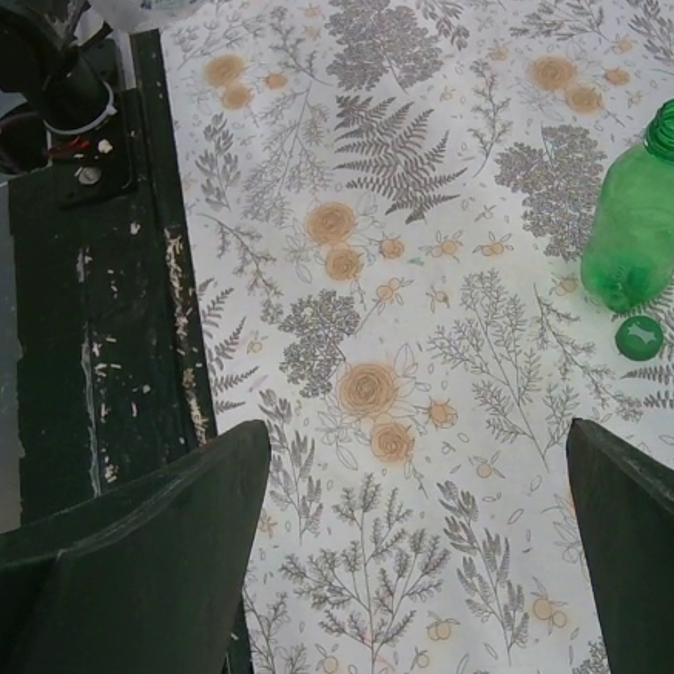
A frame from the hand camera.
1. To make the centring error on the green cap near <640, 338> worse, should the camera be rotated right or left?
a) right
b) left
b
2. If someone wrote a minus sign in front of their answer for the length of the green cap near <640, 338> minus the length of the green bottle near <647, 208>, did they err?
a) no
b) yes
a
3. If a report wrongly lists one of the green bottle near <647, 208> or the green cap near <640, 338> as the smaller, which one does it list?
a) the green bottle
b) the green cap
a
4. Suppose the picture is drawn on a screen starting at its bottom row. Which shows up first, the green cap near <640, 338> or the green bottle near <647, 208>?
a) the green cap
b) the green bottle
a
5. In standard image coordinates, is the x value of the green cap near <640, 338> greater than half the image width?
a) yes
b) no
a
